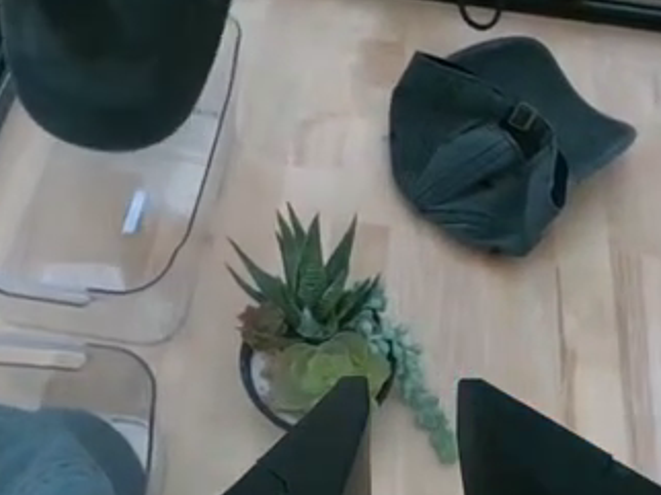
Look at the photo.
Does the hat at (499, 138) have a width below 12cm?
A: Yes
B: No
B: No
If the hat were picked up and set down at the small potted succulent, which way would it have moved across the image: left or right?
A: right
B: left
B: left
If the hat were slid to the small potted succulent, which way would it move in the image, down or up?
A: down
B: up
A: down
